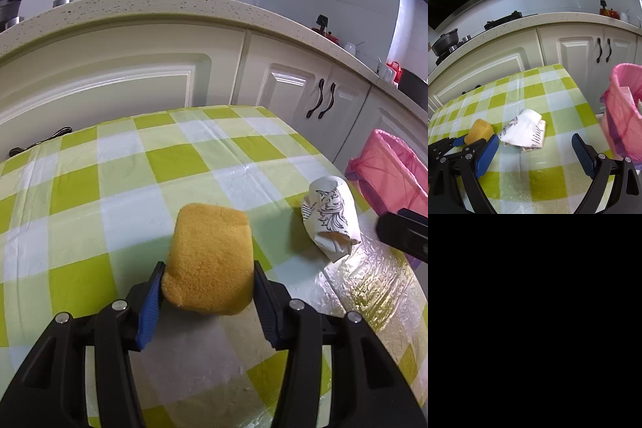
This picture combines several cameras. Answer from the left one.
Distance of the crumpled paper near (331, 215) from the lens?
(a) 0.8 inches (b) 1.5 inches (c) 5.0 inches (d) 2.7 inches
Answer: c
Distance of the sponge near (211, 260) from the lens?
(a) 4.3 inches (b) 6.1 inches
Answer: a
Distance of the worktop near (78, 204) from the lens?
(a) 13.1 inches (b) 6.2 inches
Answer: b
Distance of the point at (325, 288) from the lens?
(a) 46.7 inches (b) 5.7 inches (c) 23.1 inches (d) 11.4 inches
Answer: b
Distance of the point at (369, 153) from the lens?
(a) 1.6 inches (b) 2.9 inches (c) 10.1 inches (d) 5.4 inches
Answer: c
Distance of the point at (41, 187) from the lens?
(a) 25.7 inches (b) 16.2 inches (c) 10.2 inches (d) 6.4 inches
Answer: d
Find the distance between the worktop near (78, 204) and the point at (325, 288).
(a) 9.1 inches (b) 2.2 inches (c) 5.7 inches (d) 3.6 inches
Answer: a
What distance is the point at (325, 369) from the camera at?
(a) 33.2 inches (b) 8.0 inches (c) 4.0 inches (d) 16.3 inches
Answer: c
